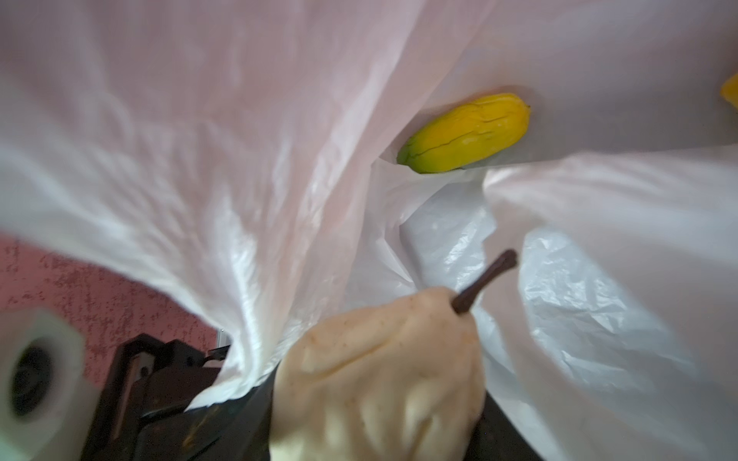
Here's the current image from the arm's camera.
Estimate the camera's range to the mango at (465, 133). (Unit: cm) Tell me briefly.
From the viewpoint of this photo, the mango at (465, 133) is 21.6 centimeters away.
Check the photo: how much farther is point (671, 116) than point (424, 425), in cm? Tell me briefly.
The distance from the camera to point (671, 116) exceeds that to point (424, 425) by 9.5 centimeters.
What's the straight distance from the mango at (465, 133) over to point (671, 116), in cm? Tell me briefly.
Measured point to point, the mango at (465, 133) and point (671, 116) are 12.2 centimeters apart.
